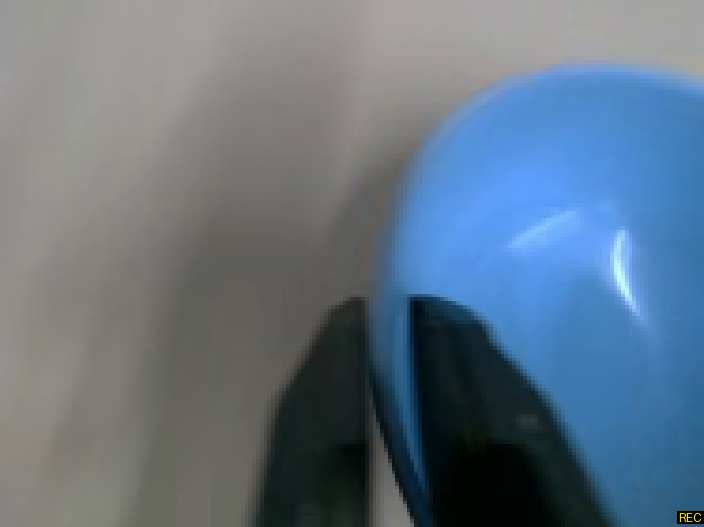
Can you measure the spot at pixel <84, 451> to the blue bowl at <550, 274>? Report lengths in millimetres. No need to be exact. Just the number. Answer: 139
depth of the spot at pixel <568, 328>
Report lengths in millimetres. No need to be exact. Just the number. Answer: 125
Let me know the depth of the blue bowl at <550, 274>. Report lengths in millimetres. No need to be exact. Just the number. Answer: 126
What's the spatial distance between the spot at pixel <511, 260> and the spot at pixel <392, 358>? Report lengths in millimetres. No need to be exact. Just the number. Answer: 59
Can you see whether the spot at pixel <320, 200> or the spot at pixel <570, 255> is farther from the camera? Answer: spot at pixel <320, 200>
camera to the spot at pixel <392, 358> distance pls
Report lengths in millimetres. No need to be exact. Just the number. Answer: 80
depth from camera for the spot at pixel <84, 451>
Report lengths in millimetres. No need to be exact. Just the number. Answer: 116
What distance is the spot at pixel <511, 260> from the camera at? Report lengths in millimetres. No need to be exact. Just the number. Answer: 122
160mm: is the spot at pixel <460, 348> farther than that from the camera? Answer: No.
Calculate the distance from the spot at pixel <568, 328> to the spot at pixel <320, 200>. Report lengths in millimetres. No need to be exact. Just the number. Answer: 88
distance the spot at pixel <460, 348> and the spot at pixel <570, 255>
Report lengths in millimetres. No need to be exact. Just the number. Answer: 76
